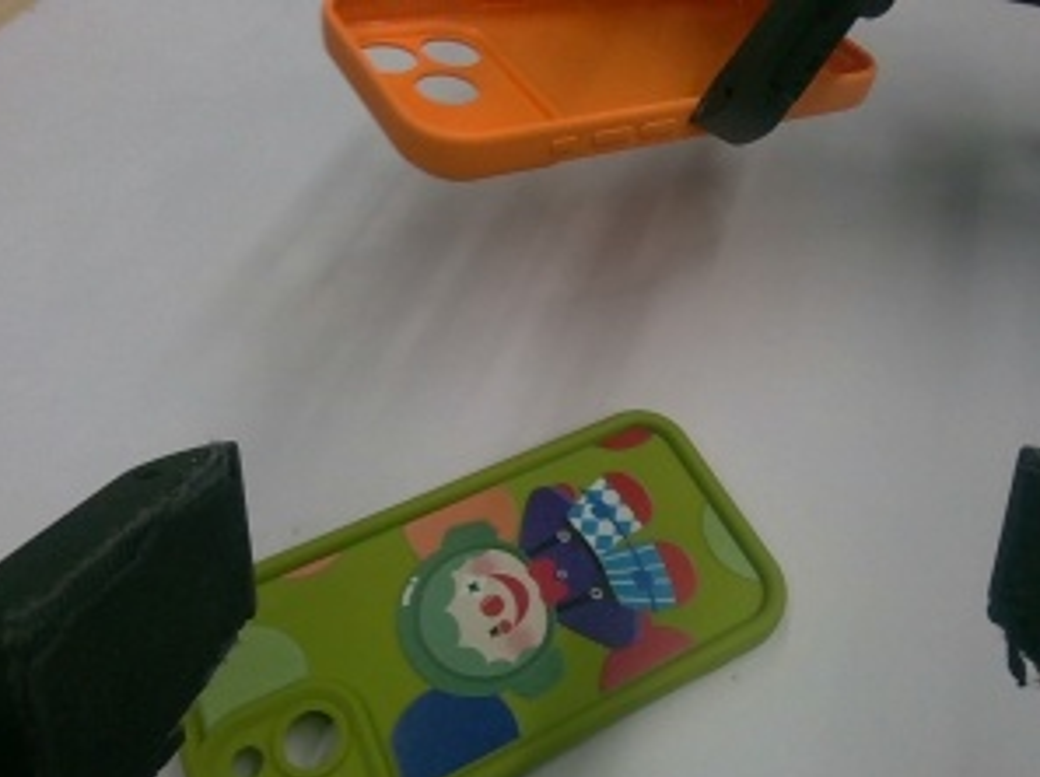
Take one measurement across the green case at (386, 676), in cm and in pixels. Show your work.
True size ≈ 14.8 cm
Edges: (186, 759), (746, 527)
Size in pixels = √((746 - 186)² + (759 - 527)²) = 606 px
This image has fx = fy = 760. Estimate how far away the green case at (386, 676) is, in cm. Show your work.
Depth = focal length · true size / size in pixels = 760 · 14.8 / 606 = 18.6 cm
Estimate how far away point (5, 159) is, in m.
0.29
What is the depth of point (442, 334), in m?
0.26
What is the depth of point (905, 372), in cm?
25.8
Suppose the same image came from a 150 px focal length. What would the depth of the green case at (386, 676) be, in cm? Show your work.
Depth = focal length · true size / size in pixels = 150 · 14.8 / 606 = 3.7 cm
